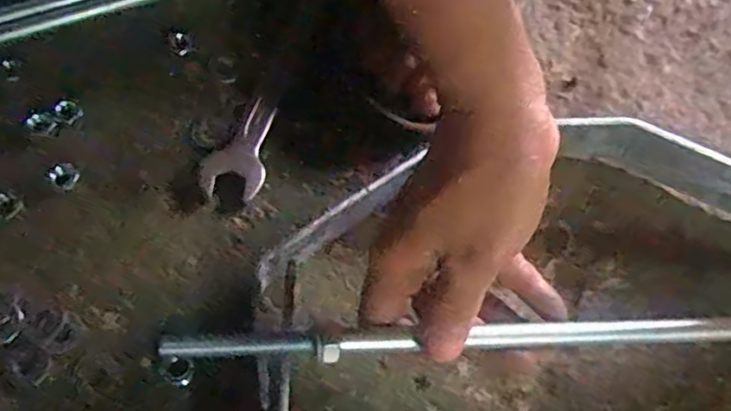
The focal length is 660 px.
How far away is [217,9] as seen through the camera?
1.534ft

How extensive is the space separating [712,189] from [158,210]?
14.05 inches

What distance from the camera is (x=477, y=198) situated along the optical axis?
0.294 meters

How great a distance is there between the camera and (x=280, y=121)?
443mm

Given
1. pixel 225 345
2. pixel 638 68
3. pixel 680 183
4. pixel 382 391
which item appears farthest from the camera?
pixel 638 68

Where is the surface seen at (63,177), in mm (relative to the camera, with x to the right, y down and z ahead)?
(-191, -17, 398)

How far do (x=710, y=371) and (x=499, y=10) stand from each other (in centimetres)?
25.5

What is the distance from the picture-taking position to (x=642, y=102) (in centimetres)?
49.6

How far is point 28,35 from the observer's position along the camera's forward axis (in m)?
0.432

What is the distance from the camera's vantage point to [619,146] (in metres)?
0.458

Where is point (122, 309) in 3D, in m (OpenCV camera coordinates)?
(-0.143, 0.061, 0.377)

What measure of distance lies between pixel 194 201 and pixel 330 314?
0.111m

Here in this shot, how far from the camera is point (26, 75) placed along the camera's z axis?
42.4 cm

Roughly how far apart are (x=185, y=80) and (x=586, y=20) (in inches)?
12.30

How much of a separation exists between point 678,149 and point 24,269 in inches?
16.22

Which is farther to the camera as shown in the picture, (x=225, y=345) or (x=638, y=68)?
(x=638, y=68)

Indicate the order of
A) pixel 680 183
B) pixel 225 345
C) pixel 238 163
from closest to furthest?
pixel 225 345, pixel 238 163, pixel 680 183

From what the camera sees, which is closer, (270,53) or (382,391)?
(382,391)

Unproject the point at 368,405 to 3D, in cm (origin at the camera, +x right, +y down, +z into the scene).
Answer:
(0.0, 11.2, 37.7)

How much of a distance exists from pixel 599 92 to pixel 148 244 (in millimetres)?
339

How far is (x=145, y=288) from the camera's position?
383 millimetres

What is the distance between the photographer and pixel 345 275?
16.00 inches

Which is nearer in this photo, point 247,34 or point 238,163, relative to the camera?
point 238,163
